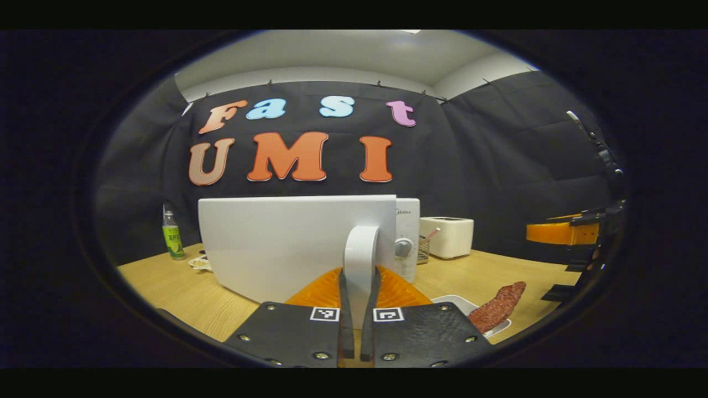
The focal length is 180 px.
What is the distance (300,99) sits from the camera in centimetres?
74.4

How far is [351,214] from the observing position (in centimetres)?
14.9

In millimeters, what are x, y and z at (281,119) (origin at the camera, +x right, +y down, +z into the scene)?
(-351, -459, 713)

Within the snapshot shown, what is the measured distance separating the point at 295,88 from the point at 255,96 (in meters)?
0.240

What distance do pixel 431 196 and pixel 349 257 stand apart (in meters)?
0.703

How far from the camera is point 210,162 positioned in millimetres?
648

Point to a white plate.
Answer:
(458,303)

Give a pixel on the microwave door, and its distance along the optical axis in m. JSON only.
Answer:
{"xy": [287, 242], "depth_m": 0.168}

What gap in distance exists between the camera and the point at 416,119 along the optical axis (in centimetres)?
80.4

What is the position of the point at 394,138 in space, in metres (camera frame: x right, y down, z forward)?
(0.187, -0.340, 0.759)

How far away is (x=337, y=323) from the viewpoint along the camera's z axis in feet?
0.199

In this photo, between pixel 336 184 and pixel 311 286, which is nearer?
pixel 311 286

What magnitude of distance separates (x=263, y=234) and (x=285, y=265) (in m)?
0.046

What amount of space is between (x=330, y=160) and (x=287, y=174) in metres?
0.189

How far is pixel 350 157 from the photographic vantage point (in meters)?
0.716

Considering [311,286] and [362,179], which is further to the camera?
[362,179]

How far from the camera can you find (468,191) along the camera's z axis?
2.470 ft

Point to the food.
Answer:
[497, 307]

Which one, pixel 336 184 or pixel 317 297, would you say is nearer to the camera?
pixel 317 297

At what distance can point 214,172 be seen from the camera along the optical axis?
64.7 centimetres
